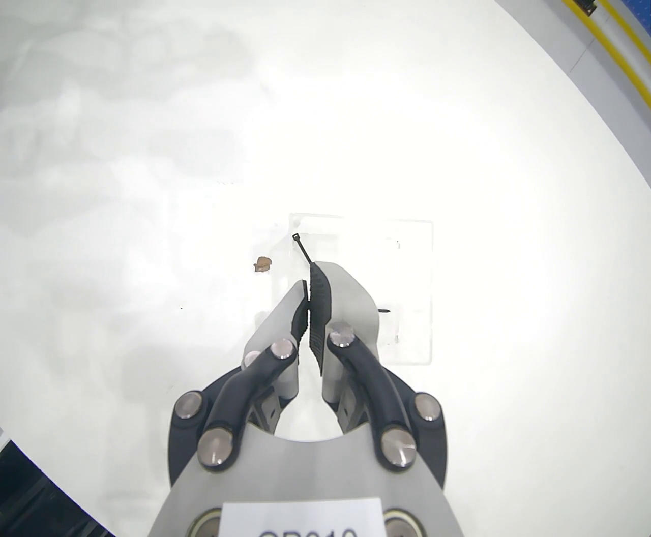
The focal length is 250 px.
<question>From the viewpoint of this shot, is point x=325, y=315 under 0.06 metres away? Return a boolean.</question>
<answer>False</answer>
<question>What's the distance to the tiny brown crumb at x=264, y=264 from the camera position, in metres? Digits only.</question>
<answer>0.189</answer>
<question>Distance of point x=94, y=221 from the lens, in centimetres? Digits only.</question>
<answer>18.0</answer>
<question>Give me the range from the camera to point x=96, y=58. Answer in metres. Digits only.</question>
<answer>0.185</answer>
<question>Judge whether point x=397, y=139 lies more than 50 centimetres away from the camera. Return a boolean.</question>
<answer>False</answer>
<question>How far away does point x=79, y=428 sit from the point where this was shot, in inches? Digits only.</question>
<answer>6.8</answer>
